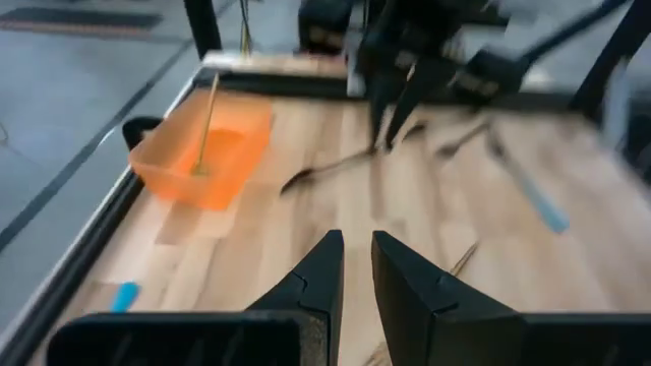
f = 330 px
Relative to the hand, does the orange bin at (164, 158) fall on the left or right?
left
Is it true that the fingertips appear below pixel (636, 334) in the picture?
no
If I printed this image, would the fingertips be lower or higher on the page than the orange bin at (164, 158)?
lower
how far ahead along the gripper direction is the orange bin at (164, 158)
about 34.2 centimeters
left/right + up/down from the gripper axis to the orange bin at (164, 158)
left by 23.8 centimeters, down by 6.3 centimeters
